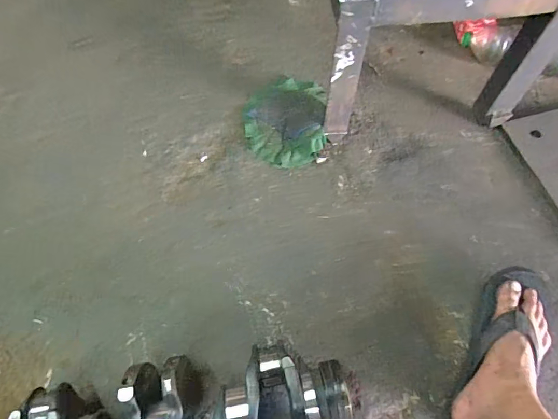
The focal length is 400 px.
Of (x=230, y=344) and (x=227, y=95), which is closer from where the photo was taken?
(x=230, y=344)

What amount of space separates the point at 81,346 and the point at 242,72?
25.37 inches

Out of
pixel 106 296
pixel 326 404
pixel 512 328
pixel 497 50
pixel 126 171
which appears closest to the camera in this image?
pixel 326 404

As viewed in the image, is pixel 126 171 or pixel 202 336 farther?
pixel 126 171

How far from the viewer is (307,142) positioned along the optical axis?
2.597ft

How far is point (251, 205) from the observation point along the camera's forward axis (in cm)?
75.0

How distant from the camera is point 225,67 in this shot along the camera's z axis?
0.933 meters

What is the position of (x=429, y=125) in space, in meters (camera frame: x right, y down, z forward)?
(0.316, -0.176, 0.844)

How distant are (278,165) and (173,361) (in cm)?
41.3

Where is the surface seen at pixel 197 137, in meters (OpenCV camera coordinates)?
(-0.170, -0.150, 0.836)

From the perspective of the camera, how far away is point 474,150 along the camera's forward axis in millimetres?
809

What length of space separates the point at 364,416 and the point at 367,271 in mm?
223

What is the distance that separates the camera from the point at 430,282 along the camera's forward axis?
0.694 metres

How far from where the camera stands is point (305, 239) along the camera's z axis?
2.357 ft

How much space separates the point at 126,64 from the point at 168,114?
244mm

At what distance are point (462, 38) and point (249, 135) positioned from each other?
1.785 feet

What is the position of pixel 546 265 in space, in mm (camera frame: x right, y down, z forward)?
(471, 98, 709)

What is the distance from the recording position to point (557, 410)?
0.604 m

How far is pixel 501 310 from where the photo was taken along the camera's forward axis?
61.0cm

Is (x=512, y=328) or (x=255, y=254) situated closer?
(x=512, y=328)

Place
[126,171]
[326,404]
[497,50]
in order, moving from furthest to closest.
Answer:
[497,50] > [126,171] > [326,404]

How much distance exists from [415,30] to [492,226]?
1.670 ft

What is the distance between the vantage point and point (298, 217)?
73.7 centimetres
